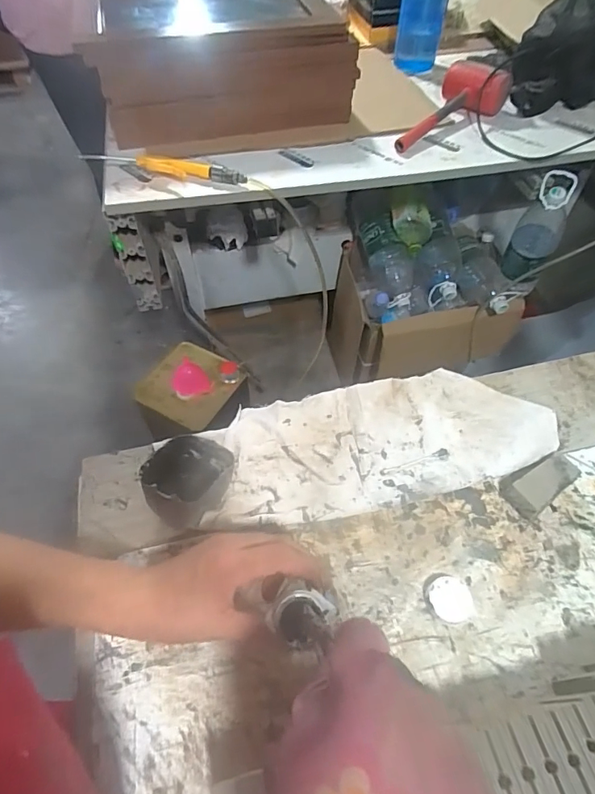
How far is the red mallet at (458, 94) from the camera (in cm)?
90.7
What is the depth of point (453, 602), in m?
0.364
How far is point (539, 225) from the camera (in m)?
0.983
